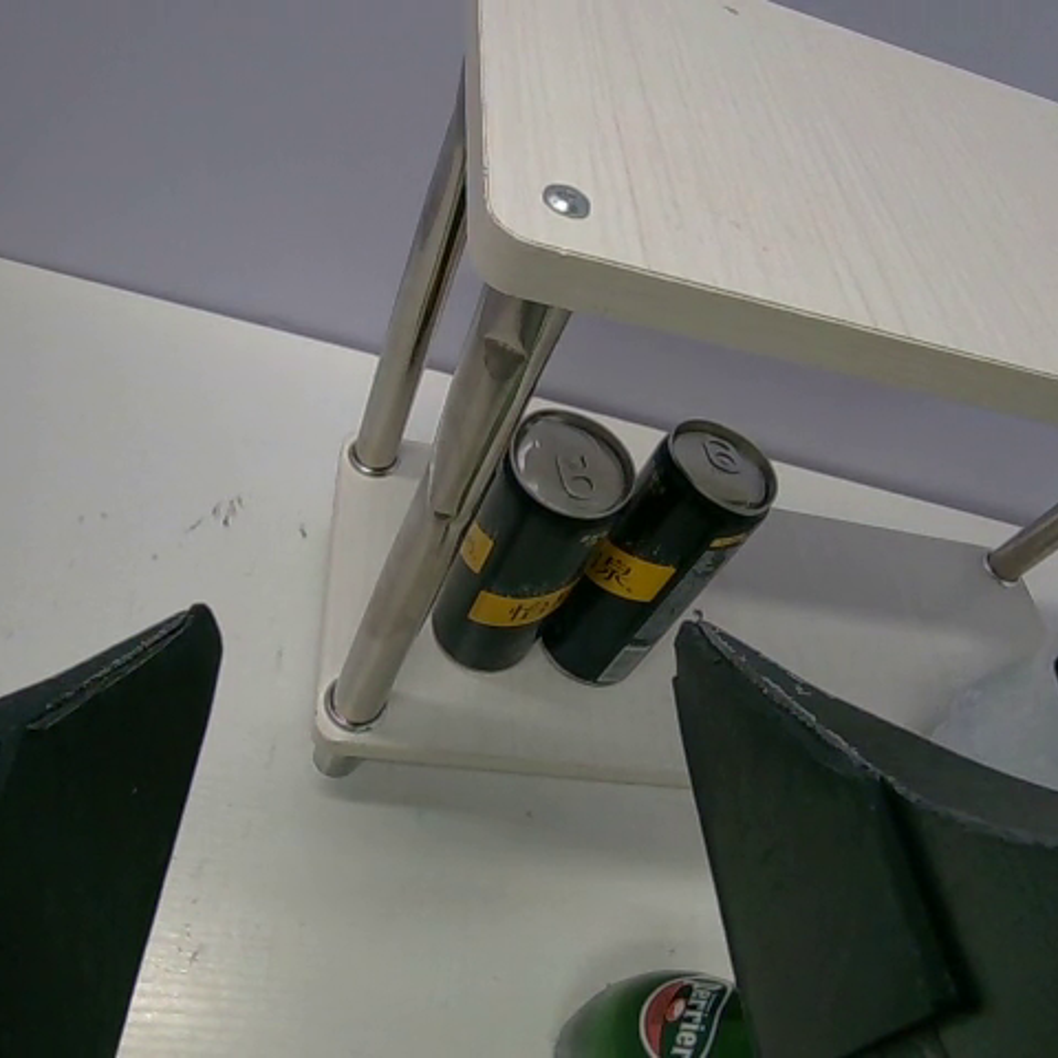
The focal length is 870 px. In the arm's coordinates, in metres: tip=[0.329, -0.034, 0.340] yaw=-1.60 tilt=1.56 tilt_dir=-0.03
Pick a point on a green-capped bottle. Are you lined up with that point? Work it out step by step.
Green-capped bottle: pixel (653, 1015)
Going straight down, the gripper lands at: (254, 1001)
Gap right in the image ≈ 0.148 m
Gap up in the image ≈ -0.013 m
Image right, in the arm's axes = (cos(yaw), sin(yaw)) = (cos(-1.60), sin(-1.60)) = (-0.029, -1.000)
Image up, in the arm's axes = (-sin(yaw), cos(yaw)) = (1.000, -0.029)
Move = gap right · image right + gap up · image up = 0.148 · (-0.029, -1.000) + (-0.013) · (1.000, -0.029) = (-0.017, -0.148) m
Target = tip + move = (0.329, -0.034) + (-0.017, -0.148) = (0.312, -0.182) m
Distance to move = √((-0.017)² + (-0.148)²) = 0.149 m
Lined up (within 0.02 m)? 0.149 ≥ 0.02, so no
